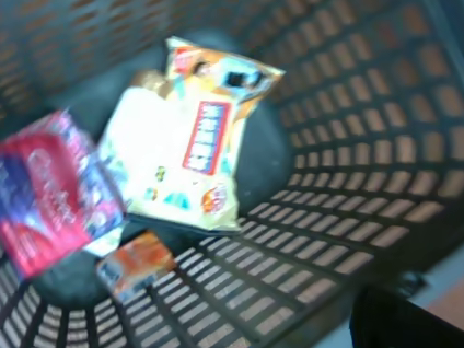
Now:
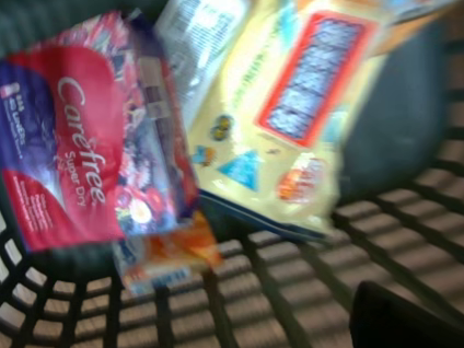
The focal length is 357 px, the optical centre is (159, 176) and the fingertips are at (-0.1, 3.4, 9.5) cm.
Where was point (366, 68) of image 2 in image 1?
[236, 126]
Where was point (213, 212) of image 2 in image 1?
[166, 235]
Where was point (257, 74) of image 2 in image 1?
[176, 139]
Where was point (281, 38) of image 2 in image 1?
[186, 117]
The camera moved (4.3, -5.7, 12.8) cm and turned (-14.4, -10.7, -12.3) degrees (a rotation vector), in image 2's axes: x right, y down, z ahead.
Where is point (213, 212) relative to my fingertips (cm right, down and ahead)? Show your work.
Same point in image 1: (166, 235)
Lens distortion: small
With the camera's turn undone = (166, 235) rotated by (14.4, 10.7, 12.3) degrees = (230, 153)
Disparity in y = 153 - 212 = -59 px
Pixels from centre = 153 - 176 = -23 px
Depth = (focal length * move down - pixels from centre * move ahead) / disparity = (357 * (-5.7) - (-23) * 12.8) / (-59) = (-2034.9 - (-294.4)) / (-59) = -1740.5 / (-59) = 29.5 cm
Right of the camera = (x - centre x) * depth / focal length = (213 - 159) * 29.5 / 357 = 4.5 cm
Down from the camera = (y - centre y) * depth / focal length = (212 - 176) * 29.5 / 357 = 3.0 cm
From the fingertips = (right, down, depth) - fingertips = (4.5, 3.0, 29.5) - (-0.1, 3.4, 9.5) = (4.6, -0.4, 20.0) cm
If I closed now, would that point be between the fingertips? no
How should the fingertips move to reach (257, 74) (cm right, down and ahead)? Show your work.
Same point in image 1: (176, 139)
Lens distortion: small, but the point shifts too little to triangulate reliably
Depth by eye: about 25.8 cm
Right of the camera = (x - centre x) * depth / focal length = (257 - 159) * 25.8 / 357 = 7.1 cm
Down from the camera = (y - centre y) * depth / focal length = (74 - 176) * 25.8 / 357 = -7.4 cm
From the fingertips = (right, down, depth) - fingertips = (7.1, -7.4, 25.8) - (-0.1, 3.4, 9.5) = (7.2, -10.8, 16.3) cm
If I closed now, would that point be between the fingertips? no
